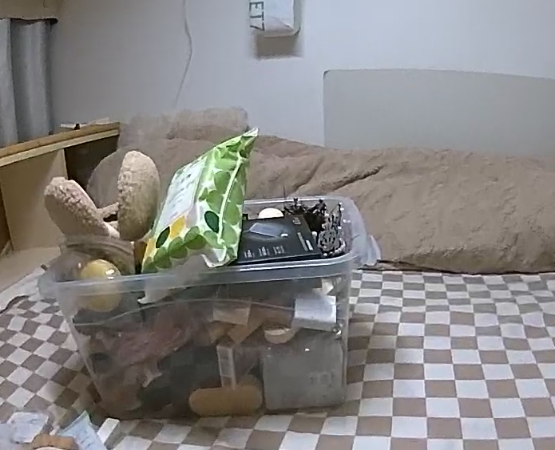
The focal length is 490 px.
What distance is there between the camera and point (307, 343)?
54.4 centimetres

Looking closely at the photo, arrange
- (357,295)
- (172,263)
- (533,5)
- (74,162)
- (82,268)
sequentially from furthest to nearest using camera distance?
(74,162) > (533,5) > (357,295) > (82,268) > (172,263)

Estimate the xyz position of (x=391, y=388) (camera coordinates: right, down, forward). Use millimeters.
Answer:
(141, 202, 578)

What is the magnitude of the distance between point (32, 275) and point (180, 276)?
2.131ft

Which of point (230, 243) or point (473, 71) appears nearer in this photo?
point (230, 243)

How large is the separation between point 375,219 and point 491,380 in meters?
0.495

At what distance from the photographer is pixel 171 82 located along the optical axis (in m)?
1.384

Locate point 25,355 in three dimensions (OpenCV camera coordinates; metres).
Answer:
(-0.429, 0.192, 0.731)

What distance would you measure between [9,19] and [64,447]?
130.0cm

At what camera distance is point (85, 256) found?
55.6cm

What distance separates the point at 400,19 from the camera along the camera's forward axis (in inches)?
45.75

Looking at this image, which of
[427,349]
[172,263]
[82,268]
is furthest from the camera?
[427,349]

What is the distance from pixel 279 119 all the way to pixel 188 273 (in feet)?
2.945

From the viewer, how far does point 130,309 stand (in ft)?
1.758

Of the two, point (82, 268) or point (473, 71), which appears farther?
point (473, 71)

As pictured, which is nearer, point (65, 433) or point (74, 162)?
point (65, 433)

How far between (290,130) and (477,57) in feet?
1.723

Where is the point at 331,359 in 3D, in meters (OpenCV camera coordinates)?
(0.062, 0.155, 0.552)

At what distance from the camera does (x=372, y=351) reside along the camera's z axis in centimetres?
67.1

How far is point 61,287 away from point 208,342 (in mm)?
180

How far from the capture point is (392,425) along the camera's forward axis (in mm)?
508

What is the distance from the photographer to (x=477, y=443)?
45.6cm

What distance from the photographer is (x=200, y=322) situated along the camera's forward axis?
536 millimetres
